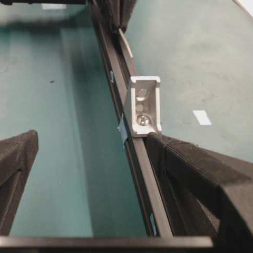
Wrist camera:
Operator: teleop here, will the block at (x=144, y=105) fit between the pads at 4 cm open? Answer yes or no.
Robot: yes
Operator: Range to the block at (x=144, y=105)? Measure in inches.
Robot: approximately 9 in
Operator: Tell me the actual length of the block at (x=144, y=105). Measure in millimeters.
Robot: approximately 38 mm
